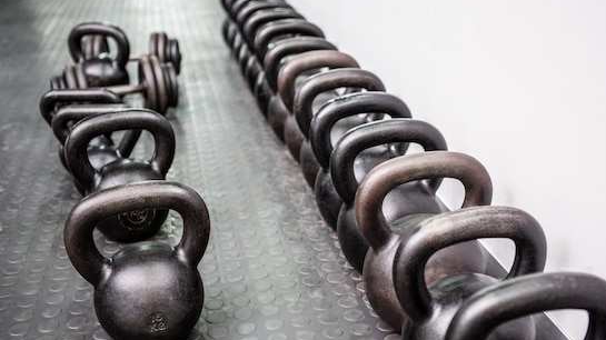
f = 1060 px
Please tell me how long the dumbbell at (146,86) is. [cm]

The overall length of the dumbbell at (146,86) works out to 30.0 cm.

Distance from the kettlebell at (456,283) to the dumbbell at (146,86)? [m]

The distance separating the dumbbell at (146,86) and the kettlebell at (456,283) is roughly 1.328 m.

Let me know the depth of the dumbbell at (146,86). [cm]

The dumbbell at (146,86) appears at a camera distance of 250.4 cm.

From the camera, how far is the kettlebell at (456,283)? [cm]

The kettlebell at (456,283) lies at roughly 139.4 cm from the camera.

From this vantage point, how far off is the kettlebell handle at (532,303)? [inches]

The distance from the camera to the kettlebell handle at (532,303) is 45.6 in.

